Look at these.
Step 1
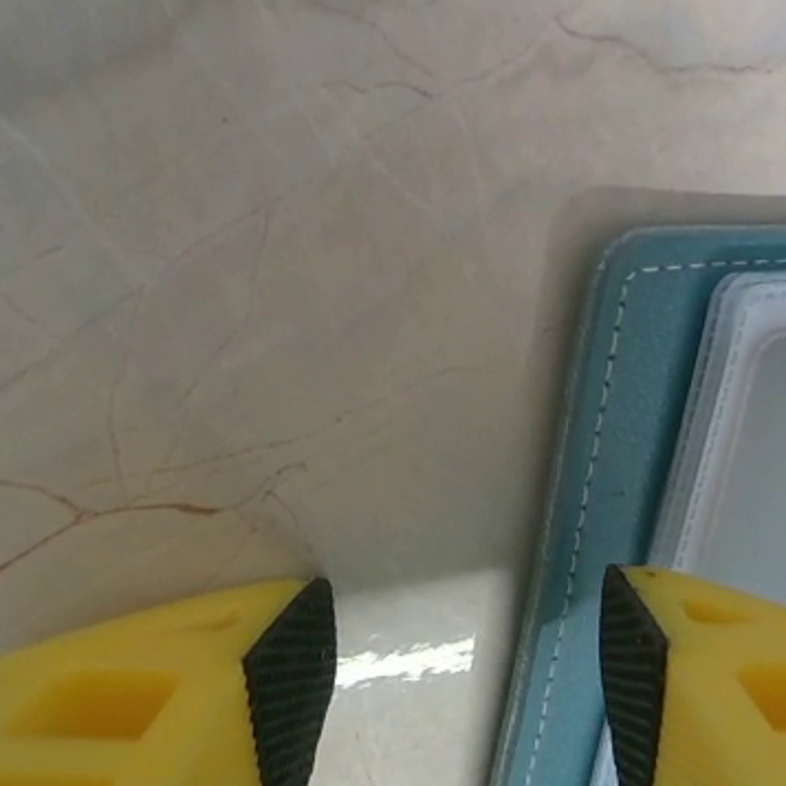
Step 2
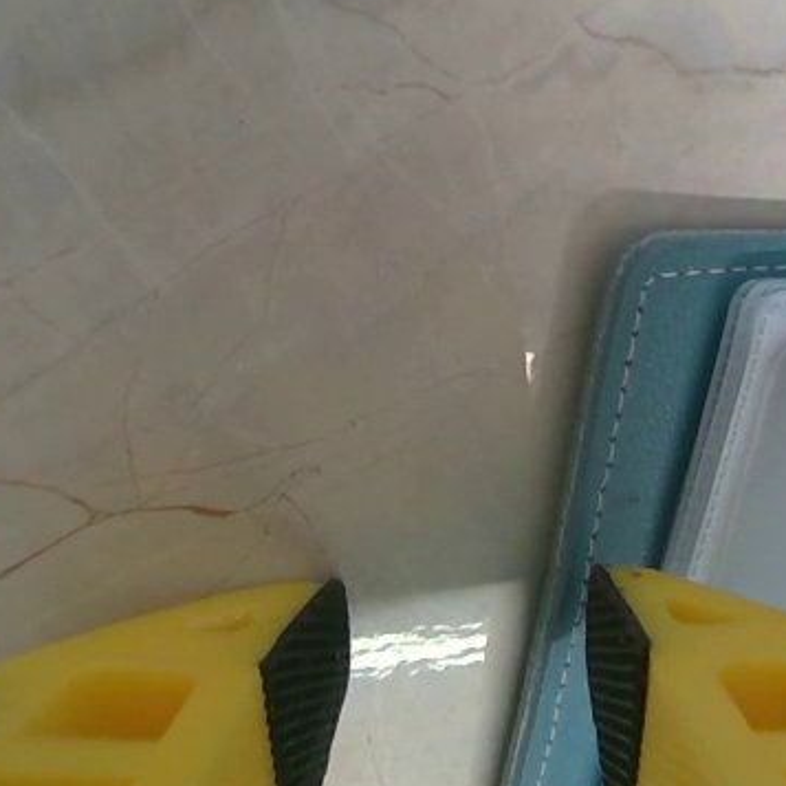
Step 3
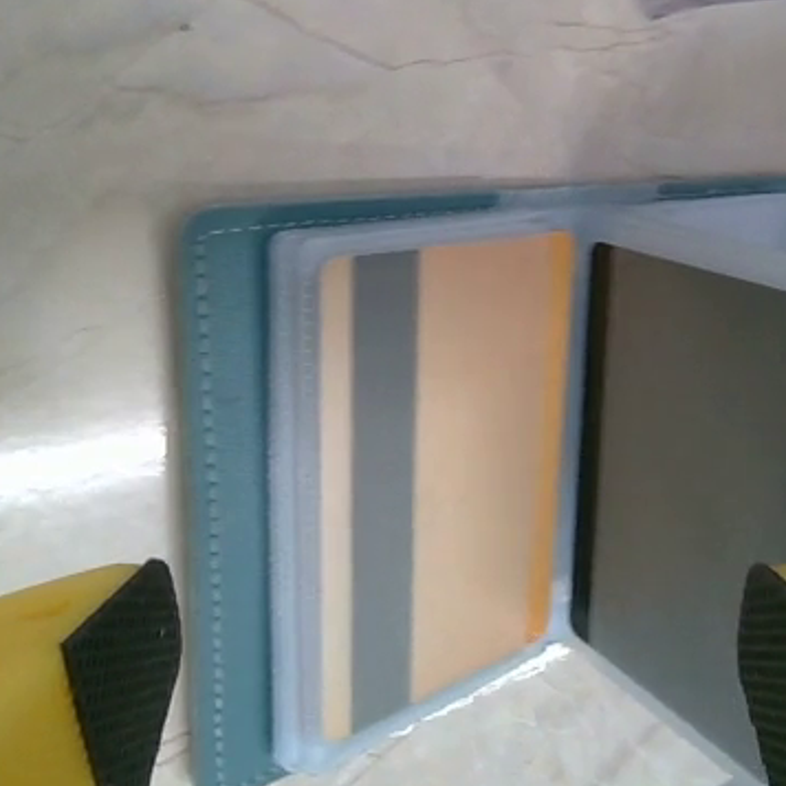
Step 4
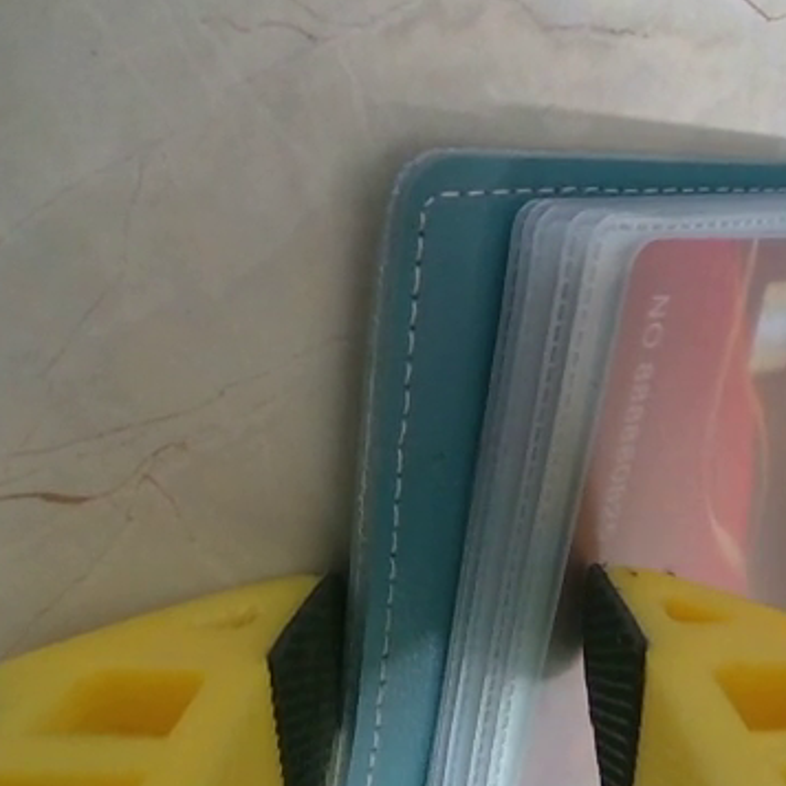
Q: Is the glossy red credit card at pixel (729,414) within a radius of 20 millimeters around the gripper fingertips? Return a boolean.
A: False
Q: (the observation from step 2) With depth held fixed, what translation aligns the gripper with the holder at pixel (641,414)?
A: Right 19 millimeters / up 21 millimeters.
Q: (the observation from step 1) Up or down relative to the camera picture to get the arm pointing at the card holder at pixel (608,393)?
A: Up.
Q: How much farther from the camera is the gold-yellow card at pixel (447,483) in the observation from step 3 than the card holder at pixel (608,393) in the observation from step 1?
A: 64 millimeters.
